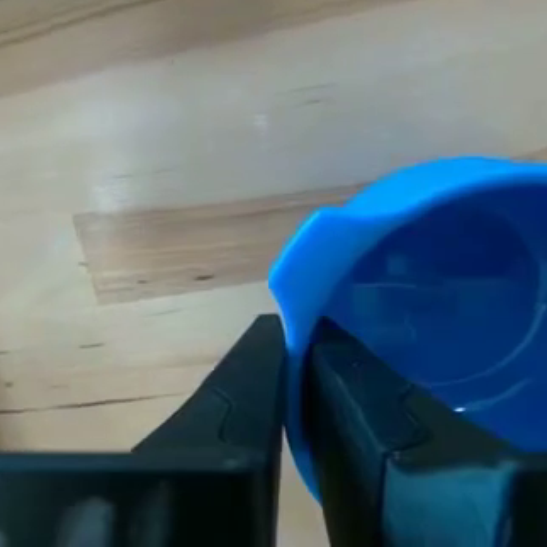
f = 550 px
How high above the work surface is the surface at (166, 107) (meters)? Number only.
0.000
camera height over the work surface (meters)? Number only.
0.131
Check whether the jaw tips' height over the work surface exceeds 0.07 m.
No.
